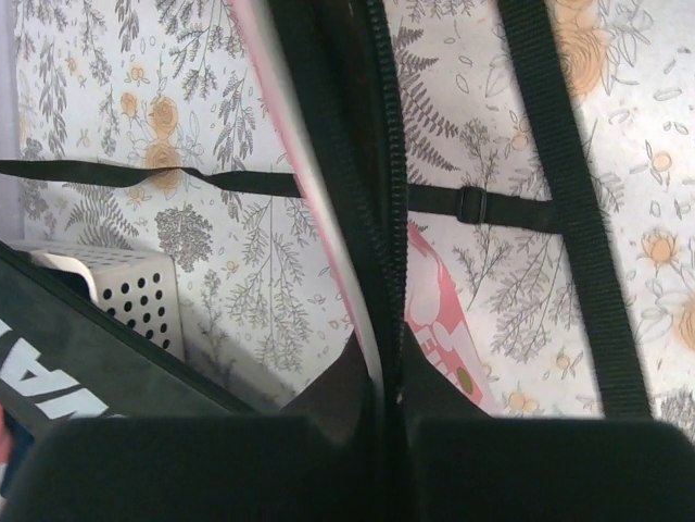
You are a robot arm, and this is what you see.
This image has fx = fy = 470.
<question>Need depth of the surface at 11,386 from the camera.</question>
<answer>Approx. 0.368 m</answer>
<question>What is the true 3D distance from the surface at 11,386 to the surface at 489,67?</question>
<answer>Approx. 0.402 m</answer>
<question>depth from camera for the surface at 489,67</question>
<answer>Approx. 0.268 m</answer>
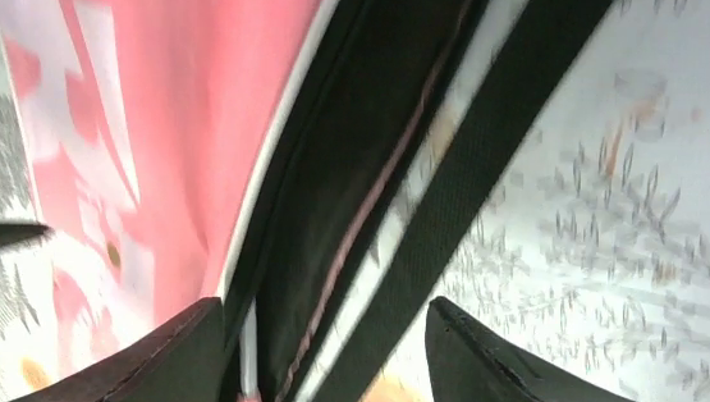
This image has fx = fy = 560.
<question>Need depth of the surface at 453,281 from the camera.</question>
<answer>Approx. 0.191 m</answer>
<question>What is the true 3D distance from the surface at 453,281 to the surface at 462,341?</question>
<answer>Approx. 0.084 m</answer>
<question>depth from camera for the surface at 462,341</question>
<answer>Approx. 0.108 m</answer>
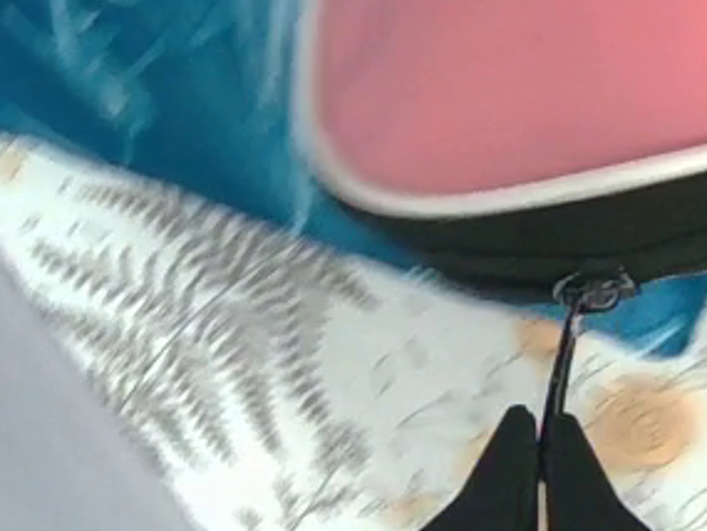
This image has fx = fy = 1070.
<question>Need depth of the surface at 534,21 from the camera.</question>
<answer>Approx. 0.135 m</answer>
<question>What is the true 3D distance from the surface at 616,55 to the surface at 534,21?</question>
<answer>Approx. 0.013 m</answer>
<question>depth from camera for the surface at 616,55</question>
<answer>Approx. 0.128 m</answer>
